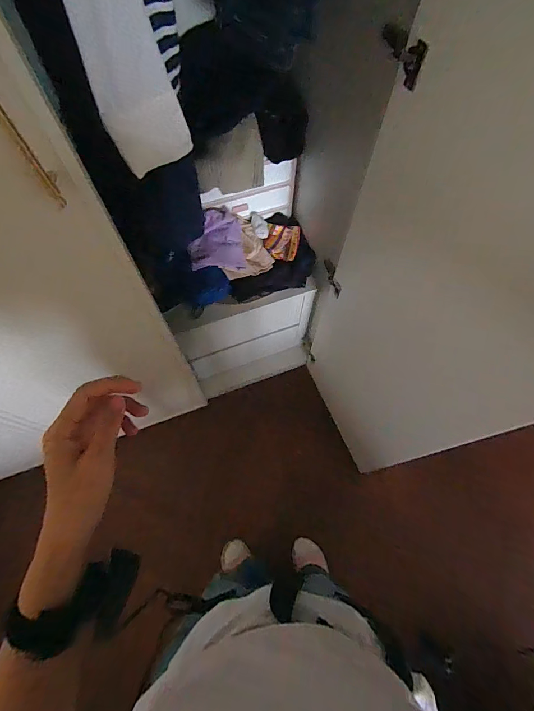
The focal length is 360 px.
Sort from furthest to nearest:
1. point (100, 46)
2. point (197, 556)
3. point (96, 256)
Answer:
1. point (197, 556)
2. point (96, 256)
3. point (100, 46)

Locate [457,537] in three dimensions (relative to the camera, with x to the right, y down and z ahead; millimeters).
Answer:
(579, 537, 1192)

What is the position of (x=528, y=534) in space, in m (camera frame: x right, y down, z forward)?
(0.624, 0.417, 0.936)

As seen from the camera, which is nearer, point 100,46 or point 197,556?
point 100,46

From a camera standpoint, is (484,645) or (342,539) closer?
(484,645)

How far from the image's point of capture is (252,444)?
5.084ft

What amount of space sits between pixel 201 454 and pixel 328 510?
541 millimetres

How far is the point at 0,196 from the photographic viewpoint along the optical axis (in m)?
0.458

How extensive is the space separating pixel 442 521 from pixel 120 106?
4.563 feet

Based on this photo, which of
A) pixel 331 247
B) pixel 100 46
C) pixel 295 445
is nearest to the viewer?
pixel 100 46

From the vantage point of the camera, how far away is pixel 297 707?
27.3cm

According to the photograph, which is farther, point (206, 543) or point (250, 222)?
point (206, 543)

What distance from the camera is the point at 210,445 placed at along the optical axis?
148.7 centimetres

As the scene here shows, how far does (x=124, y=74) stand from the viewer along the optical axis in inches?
15.69

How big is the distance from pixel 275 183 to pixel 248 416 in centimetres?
94.8

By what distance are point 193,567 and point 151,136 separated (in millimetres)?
1363

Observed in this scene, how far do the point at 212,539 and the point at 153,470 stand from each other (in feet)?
1.087

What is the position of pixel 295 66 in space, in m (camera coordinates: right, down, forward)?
(0.064, -0.674, 0.747)

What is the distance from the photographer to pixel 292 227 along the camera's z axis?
3.741ft

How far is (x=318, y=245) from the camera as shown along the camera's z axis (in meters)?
1.084

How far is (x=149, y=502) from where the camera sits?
1351 mm

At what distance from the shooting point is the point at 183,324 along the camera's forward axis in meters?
1.147

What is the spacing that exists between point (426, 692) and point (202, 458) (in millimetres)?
1081
